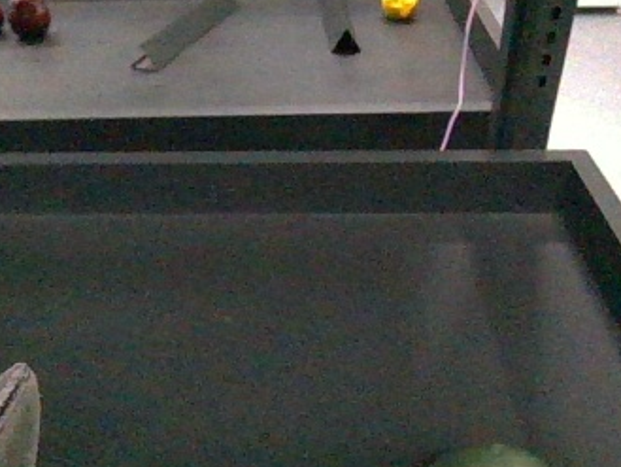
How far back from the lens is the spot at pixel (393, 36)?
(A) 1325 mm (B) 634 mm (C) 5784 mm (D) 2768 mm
(A) 1325 mm
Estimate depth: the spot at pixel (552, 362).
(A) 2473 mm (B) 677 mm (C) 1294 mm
(B) 677 mm
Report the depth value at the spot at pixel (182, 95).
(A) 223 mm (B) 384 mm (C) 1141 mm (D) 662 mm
(C) 1141 mm
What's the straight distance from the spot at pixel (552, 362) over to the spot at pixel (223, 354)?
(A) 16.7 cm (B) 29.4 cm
(B) 29.4 cm
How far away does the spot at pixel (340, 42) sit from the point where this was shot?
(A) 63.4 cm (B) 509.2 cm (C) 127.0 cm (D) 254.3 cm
(C) 127.0 cm
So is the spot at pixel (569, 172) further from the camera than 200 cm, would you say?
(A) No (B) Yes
(A) No
